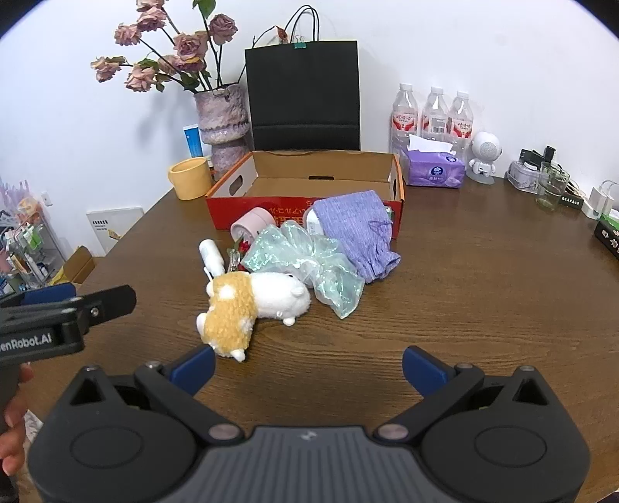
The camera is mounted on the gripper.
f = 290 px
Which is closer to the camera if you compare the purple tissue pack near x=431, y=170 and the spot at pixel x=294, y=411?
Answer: The spot at pixel x=294, y=411
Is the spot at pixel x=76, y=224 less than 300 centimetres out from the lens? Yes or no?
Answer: Yes
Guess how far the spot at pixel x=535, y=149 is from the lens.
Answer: Approx. 57.3 centimetres
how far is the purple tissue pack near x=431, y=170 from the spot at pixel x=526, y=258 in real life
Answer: Approx. 28.3 centimetres
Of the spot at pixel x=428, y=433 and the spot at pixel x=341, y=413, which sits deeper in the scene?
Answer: The spot at pixel x=341, y=413
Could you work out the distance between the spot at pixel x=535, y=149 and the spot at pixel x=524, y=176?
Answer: Approx. 12.5 centimetres
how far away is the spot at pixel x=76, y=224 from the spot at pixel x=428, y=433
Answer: Approx. 171.9 centimetres
